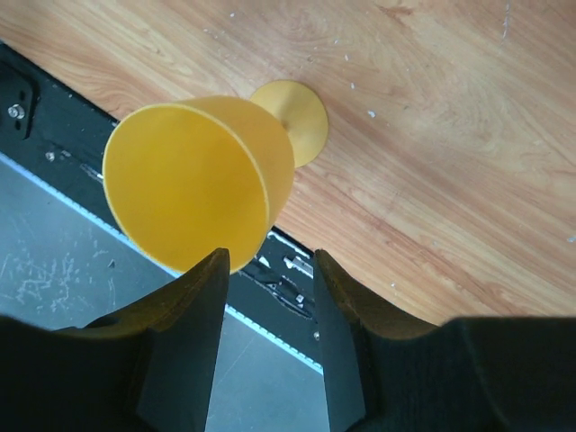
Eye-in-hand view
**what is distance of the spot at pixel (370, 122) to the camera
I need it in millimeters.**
279

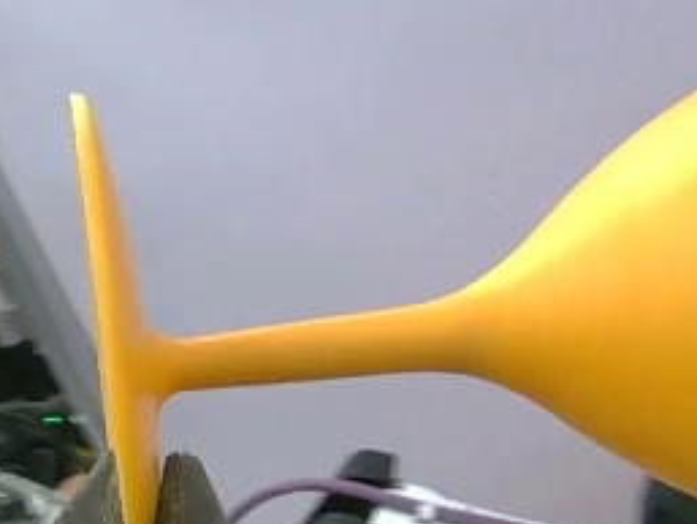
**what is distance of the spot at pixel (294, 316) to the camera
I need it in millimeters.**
846

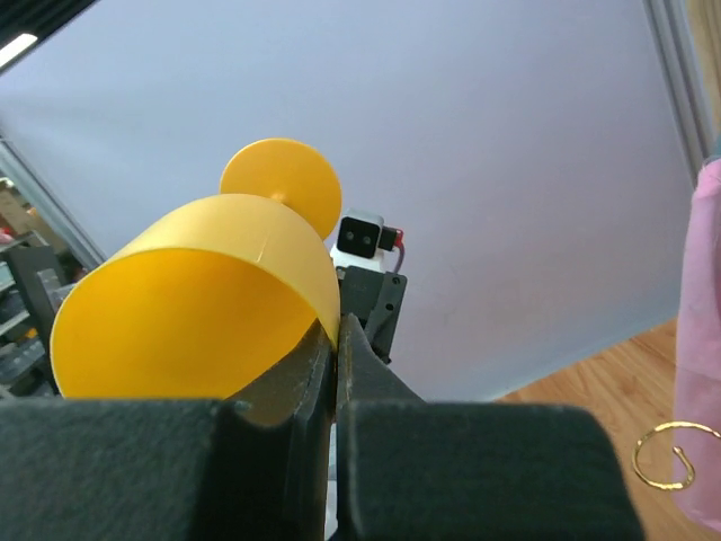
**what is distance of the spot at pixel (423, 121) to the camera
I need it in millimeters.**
729

